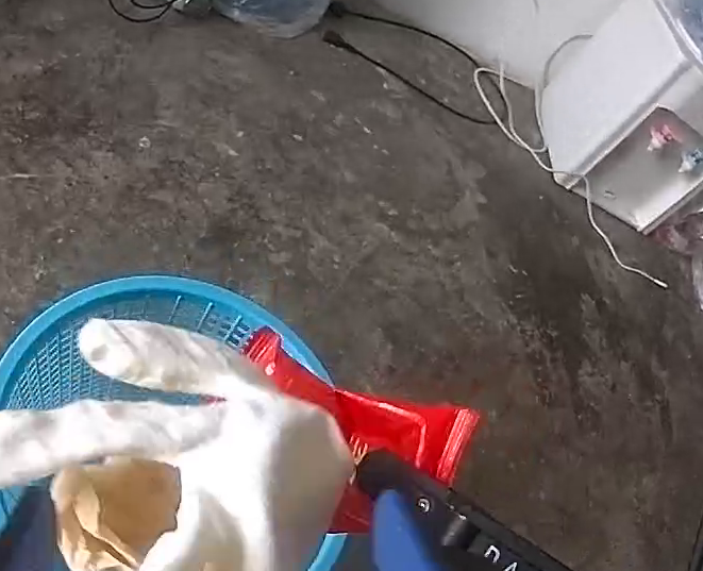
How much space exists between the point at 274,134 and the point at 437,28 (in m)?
0.540

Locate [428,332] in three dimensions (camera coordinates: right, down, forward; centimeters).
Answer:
(10.0, 5.9, 84.0)

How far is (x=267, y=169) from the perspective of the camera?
852 millimetres

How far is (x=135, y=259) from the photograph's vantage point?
0.694m

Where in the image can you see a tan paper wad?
(121, 513)

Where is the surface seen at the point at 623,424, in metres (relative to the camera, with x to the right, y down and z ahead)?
(0.436, 0.206, 0.951)

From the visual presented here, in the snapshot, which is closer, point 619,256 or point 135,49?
point 135,49

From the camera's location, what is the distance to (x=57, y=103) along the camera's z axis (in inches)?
29.66

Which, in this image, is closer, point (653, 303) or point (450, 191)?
point (450, 191)

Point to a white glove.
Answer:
(249, 491)

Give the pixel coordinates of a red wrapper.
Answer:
(414, 427)

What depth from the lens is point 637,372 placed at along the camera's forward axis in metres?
1.030

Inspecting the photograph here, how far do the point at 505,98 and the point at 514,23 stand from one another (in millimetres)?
152

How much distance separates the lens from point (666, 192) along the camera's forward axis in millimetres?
1169

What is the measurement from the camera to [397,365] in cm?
79.1

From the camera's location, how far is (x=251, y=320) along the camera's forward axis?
18.19 inches

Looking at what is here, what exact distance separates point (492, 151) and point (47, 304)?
0.797 m

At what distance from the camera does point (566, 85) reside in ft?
3.968

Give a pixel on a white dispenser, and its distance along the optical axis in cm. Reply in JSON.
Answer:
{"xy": [642, 119], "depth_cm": 102.4}

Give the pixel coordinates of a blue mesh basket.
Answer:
(111, 291)

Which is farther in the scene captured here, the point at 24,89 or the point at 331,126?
the point at 331,126

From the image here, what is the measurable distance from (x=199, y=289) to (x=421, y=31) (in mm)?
967
